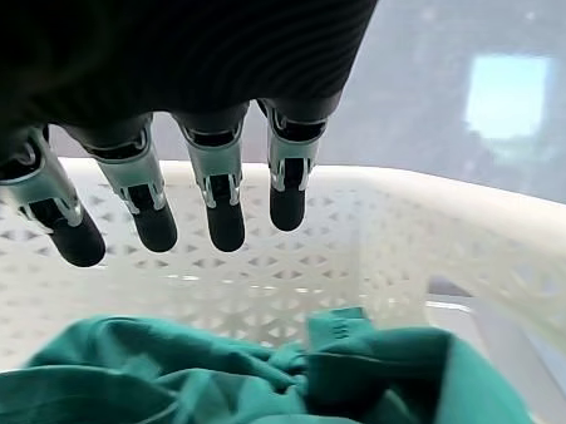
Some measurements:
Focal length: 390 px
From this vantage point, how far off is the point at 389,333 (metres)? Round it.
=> I'd estimate 0.13 metres.
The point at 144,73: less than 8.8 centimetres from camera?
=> Yep
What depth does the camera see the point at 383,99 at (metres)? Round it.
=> The camera is 0.44 metres from the point at 383,99.
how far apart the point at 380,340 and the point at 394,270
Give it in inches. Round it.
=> The distance is about 4 inches.
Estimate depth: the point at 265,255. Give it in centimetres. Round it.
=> I'd estimate 25 centimetres.
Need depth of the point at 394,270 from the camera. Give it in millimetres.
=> I'd say 229 millimetres.
